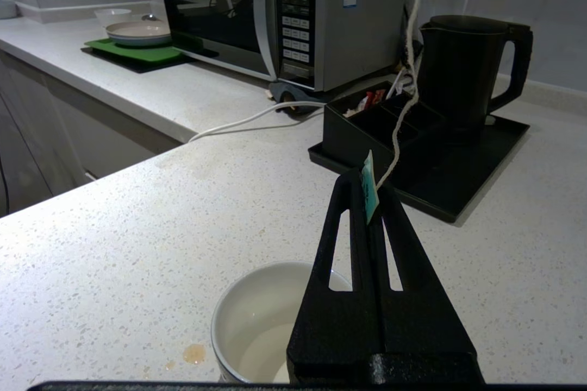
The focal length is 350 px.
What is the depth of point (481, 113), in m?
0.585
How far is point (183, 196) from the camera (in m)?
0.459
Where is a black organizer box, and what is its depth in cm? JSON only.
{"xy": [448, 161], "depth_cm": 54.5}
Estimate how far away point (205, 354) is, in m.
0.287
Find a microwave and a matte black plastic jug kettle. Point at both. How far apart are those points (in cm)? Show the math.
Microwave: pixel (312, 44), depth ≈ 64.9 cm
Matte black plastic jug kettle: pixel (464, 39), depth ≈ 50.5 cm
Difference in the image plane ≈ 23.3 cm
Depth difference = 64.9 − 50.5 = 14.4 cm
Straight-line distance = √(difference in the image plane² + depth difference²) = √(23.3² + 14.4²) = 27.4 cm
